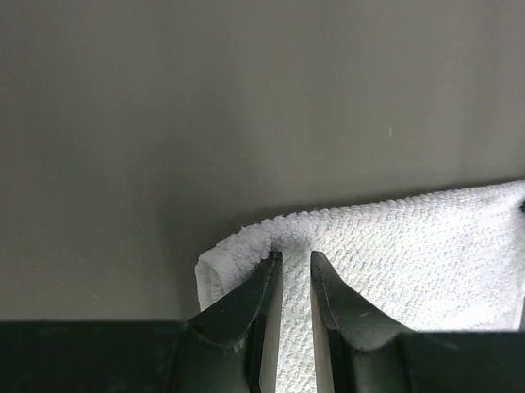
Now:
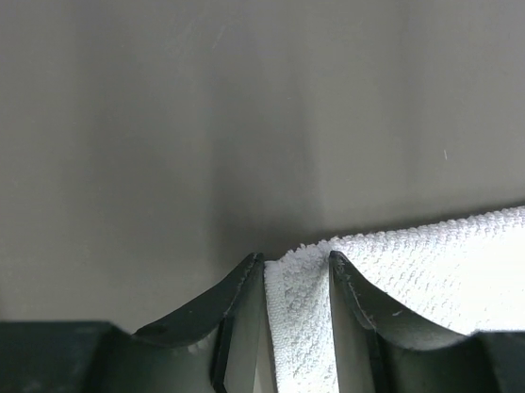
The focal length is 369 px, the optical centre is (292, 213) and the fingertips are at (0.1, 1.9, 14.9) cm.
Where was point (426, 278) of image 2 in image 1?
[362, 256]
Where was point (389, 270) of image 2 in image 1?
[327, 247]
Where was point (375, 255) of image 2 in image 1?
[319, 234]
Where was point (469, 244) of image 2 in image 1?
[406, 224]
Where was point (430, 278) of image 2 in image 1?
[366, 257]
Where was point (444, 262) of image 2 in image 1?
[381, 241]
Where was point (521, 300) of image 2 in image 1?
[445, 279]
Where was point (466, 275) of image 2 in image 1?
[399, 255]
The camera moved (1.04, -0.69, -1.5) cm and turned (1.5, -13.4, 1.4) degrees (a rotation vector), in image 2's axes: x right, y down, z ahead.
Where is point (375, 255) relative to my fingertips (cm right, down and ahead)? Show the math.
In image 1: (319, 234)
Lens distortion: small
Without the rotation = (319, 234) rotated by (-1.5, 13.4, -1.4) degrees = (410, 243)
Parallax in x = 410 − 375 = 35 px
Pixels from centre = 410 − 292 = 118 px
Depth = (focal length × move right − pixels from centre × move ahead) / parallax = (369 × 1.04 − 118 × (-1.5)) / 35 = (383.76 − (-177)) / 35 = 560.76 / 35 = 16.0 cm
Right of the camera = (x − centre x) × depth / focal length = (375 − 292) × 16.0 / 369 = 3.6 cm
Down from the camera = (y − centre y) × depth / focal length = (255 − 213) × 16.0 / 369 = 1.8 cm
From the fingertips = (right, down, depth) − fingertips = (3.6, 1.8, 16.0) − (0.1, 1.9, 14.9) = (3.5, -0.1, 1.1) cm
Between the fingers? maybe
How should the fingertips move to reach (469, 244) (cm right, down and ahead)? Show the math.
In image 1: (406, 224)
Lens distortion: small
Without the rotation = (406, 224) rotated by (-1.5, 13.4, -1.4) degrees = (511, 231)
Parallax in x = 511 − 469 = 42 px
Pixels from centre = 511 − 292 = 219 px
Depth = (focal length × move right − pixels from centre × move ahead) / parallax = (369 × 1.04 − 219 × (-1.5)) / 42 = (383.76 − (-328.5)) / 42 = 712.26 / 42 = 17.0 cm
Right of the camera = (x − centre x) × depth / focal length = (469 − 292) × 17.0 / 369 = 8.2 cm
Down from the camera = (y − centre y) × depth / focal length = (244 − 213) × 17.0 / 369 = 1.4 cm
From the fingertips = (right, down, depth) − fingertips = (8.2, 1.4, 17.0) − (0.1, 1.9, 14.9) = (8.1, -0.5, 2.1) cm
Between the fingers? no
